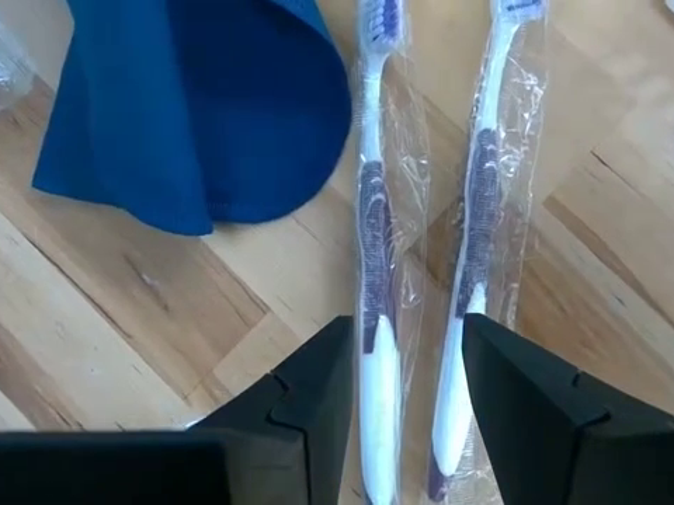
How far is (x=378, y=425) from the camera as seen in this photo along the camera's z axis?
13.5 cm

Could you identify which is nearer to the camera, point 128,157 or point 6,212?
point 128,157

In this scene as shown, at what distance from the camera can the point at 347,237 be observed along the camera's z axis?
0.500 feet

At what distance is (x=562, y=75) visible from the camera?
144mm

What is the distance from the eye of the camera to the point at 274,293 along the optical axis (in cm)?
15.5

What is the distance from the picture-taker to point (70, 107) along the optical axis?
0.159 meters

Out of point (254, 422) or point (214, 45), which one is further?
point (214, 45)

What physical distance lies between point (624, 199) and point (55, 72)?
0.655ft

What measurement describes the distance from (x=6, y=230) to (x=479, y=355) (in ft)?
0.547

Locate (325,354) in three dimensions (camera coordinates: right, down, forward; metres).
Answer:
(-0.002, 0.018, 0.082)

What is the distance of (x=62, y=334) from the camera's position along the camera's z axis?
0.538 ft

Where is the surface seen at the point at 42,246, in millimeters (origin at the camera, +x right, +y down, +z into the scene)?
(-102, -2, 166)

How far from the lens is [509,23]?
14.3cm

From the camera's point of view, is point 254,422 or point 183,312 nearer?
point 254,422

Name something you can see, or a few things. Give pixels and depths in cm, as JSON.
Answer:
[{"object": "dark blue pouch", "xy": [195, 112], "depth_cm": 15.2}]

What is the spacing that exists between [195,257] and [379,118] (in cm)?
7.7

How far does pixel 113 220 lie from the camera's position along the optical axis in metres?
0.163

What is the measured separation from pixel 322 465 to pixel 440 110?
0.118 metres
